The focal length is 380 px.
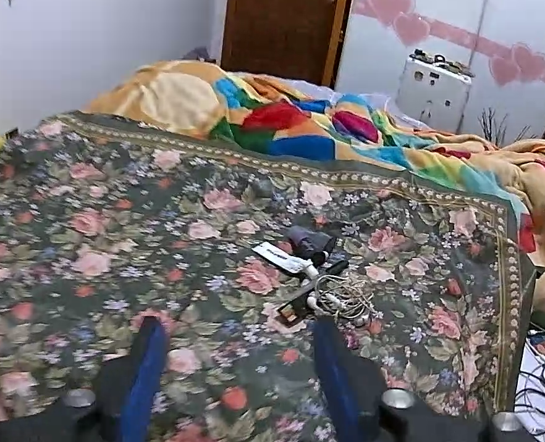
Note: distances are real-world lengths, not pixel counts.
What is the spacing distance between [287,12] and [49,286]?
8.676 feet

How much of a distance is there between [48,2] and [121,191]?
1.085m

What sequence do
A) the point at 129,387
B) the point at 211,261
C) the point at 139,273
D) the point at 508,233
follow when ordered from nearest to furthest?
the point at 129,387 → the point at 139,273 → the point at 211,261 → the point at 508,233

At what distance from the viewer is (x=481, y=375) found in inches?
16.44

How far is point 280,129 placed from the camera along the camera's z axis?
2.525 feet

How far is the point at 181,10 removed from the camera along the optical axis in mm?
2097

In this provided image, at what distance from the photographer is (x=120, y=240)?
51.2 centimetres

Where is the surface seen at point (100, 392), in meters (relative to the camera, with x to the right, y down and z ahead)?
(-0.038, 0.039, 0.073)

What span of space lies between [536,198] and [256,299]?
0.633m

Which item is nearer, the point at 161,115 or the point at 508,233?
the point at 508,233

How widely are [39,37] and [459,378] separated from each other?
5.169ft

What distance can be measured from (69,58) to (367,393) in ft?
5.504

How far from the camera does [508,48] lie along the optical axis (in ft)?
5.636

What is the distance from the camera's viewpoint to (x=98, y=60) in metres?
1.521

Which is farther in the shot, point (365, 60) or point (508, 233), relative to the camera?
point (365, 60)

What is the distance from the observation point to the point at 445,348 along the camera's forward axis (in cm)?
42.8

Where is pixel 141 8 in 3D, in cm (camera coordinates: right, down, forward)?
(-66.5, -112.5, 168.6)

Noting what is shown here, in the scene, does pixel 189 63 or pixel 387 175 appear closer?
pixel 387 175

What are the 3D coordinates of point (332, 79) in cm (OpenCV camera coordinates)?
(36.4, -83.2, 211.2)

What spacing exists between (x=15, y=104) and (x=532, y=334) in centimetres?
166.7

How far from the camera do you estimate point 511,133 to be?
6.390 feet

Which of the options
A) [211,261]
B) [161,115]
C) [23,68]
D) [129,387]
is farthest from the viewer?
[23,68]

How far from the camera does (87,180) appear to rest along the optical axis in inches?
23.72
